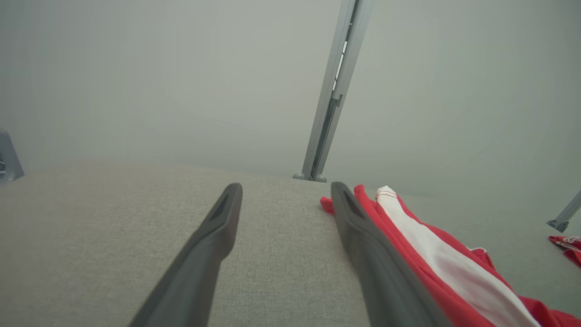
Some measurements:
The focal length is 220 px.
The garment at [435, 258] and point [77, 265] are 365 millimeters apart.
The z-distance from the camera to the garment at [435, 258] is 252 millimeters.
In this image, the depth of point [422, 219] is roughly 376 millimeters.
